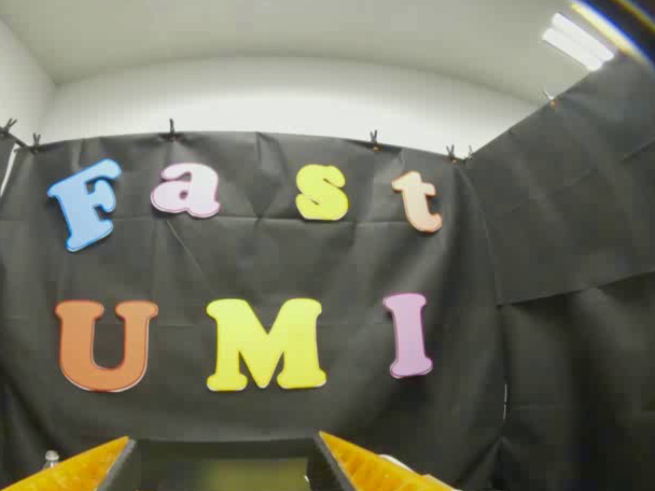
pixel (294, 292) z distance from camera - 1053 millimetres
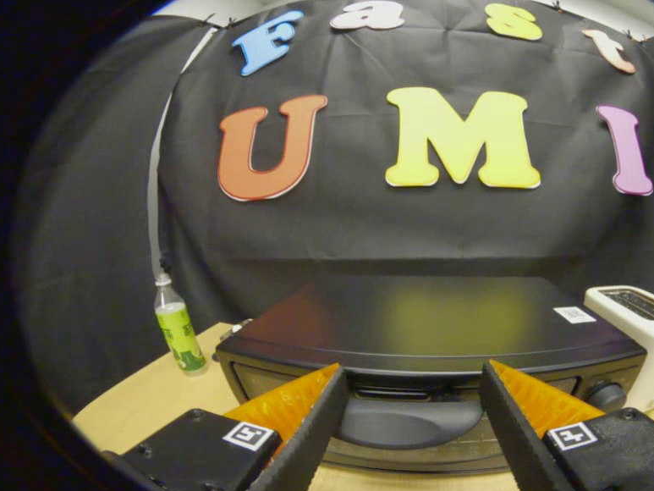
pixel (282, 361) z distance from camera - 163 millimetres
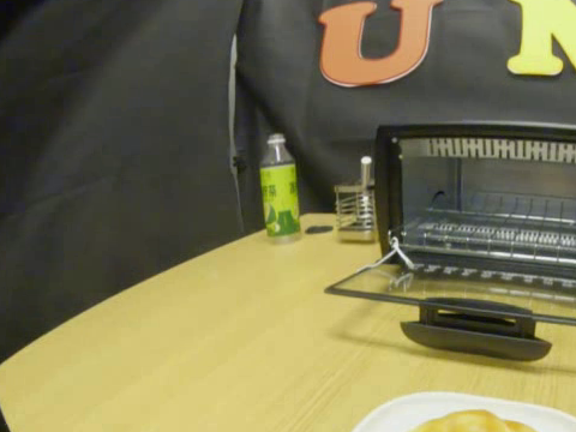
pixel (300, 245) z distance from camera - 640 millimetres
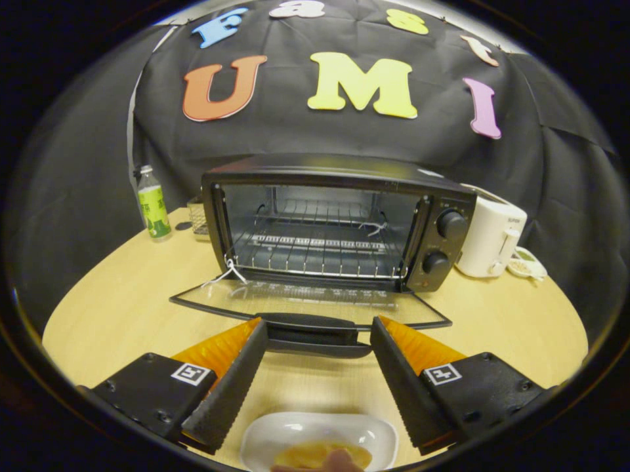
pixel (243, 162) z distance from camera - 285 millimetres
